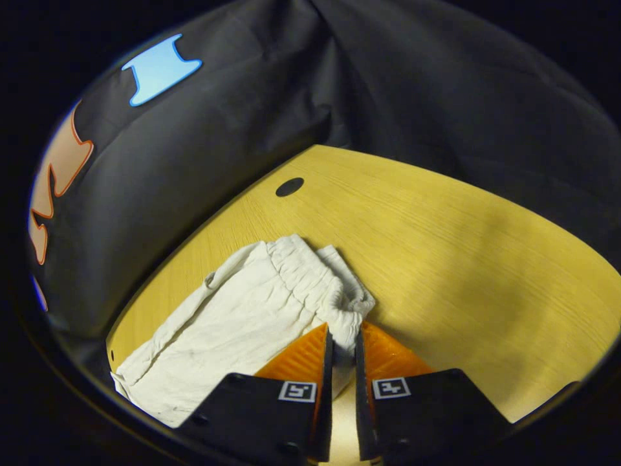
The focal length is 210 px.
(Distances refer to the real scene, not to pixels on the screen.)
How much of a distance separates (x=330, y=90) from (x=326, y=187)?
15.24 inches

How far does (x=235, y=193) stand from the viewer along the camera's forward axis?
0.438 m

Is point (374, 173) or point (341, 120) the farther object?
point (341, 120)

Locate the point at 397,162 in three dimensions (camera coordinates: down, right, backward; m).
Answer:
(-0.132, 0.138, -0.297)

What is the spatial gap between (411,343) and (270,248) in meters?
0.165

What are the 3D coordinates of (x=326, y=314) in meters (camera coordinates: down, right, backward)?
(0.065, 0.010, -0.134)

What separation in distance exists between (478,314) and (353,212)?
186 mm

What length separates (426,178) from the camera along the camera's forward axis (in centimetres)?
24.3

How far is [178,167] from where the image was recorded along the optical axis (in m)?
0.330

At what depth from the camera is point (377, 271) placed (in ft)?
0.575

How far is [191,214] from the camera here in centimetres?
39.9

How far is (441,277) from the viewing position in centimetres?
14.4

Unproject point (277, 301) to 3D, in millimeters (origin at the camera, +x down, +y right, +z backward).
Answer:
(67, -31, -172)

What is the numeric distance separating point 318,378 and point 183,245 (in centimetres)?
42.0

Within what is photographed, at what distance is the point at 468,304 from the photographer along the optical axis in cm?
11.7

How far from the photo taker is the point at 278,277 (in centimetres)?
18.5

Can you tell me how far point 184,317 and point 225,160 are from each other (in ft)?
1.106

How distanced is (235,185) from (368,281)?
0.376 metres

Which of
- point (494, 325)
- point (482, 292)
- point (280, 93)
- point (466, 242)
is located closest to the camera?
point (494, 325)

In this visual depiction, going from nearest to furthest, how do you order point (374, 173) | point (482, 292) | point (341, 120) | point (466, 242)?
point (482, 292) < point (466, 242) < point (374, 173) < point (341, 120)

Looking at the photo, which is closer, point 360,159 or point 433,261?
point 433,261

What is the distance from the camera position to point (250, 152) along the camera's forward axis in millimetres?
407

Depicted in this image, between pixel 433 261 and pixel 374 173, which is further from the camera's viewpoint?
pixel 374 173
